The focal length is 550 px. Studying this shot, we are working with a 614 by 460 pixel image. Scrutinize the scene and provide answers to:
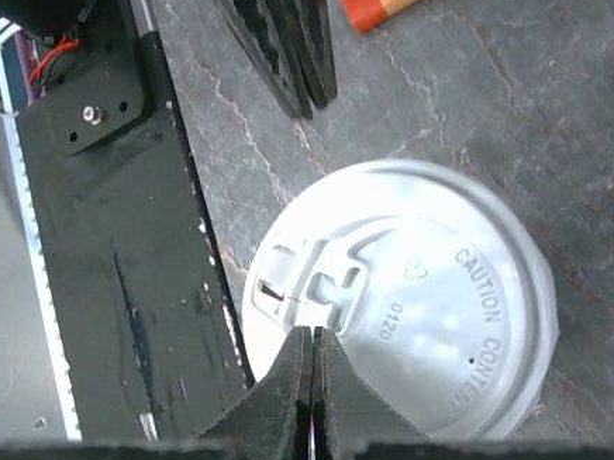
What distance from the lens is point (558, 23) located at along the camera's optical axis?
0.771ft

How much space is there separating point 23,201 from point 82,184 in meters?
0.054

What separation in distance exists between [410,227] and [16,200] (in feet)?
1.003

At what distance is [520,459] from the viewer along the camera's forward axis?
3.3 cm

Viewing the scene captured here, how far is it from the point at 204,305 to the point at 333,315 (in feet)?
0.497

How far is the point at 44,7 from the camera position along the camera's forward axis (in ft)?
1.040

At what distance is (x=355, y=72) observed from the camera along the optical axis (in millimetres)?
273

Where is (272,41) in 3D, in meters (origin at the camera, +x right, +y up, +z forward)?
(-0.006, 0.033, 0.100)

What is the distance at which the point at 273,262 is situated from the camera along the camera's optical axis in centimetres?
16.0

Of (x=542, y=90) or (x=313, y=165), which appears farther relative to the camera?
(x=313, y=165)

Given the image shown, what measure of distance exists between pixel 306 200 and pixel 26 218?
0.266m

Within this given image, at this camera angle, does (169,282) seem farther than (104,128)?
No

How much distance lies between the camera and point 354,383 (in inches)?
4.04

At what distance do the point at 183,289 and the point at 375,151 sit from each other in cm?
12.5

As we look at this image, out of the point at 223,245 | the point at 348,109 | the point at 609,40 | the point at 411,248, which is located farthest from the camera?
the point at 223,245

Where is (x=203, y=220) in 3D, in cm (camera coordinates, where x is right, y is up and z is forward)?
(-5.5, 0.5, 29.9)

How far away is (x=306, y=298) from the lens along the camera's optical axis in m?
0.156

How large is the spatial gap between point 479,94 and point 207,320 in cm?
17.3

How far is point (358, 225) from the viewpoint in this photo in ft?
0.502

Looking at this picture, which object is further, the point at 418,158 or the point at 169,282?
the point at 169,282

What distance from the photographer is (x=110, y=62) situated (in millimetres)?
329

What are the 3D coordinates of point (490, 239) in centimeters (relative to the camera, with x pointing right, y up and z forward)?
(4.6, -0.3, 13.8)

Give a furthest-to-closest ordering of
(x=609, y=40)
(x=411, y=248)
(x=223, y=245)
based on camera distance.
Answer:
1. (x=223, y=245)
2. (x=609, y=40)
3. (x=411, y=248)
